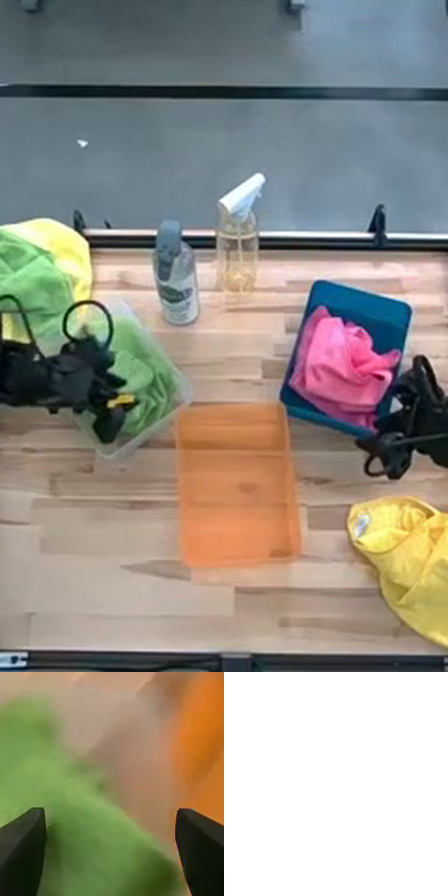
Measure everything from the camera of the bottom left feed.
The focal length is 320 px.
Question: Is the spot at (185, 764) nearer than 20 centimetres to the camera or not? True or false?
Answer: false

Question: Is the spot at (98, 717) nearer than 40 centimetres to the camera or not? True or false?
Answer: true

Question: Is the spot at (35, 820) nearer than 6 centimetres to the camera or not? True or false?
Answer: false

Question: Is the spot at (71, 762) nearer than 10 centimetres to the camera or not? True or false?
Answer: false

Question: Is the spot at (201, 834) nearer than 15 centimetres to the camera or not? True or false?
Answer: true

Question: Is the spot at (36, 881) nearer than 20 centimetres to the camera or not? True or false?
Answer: true

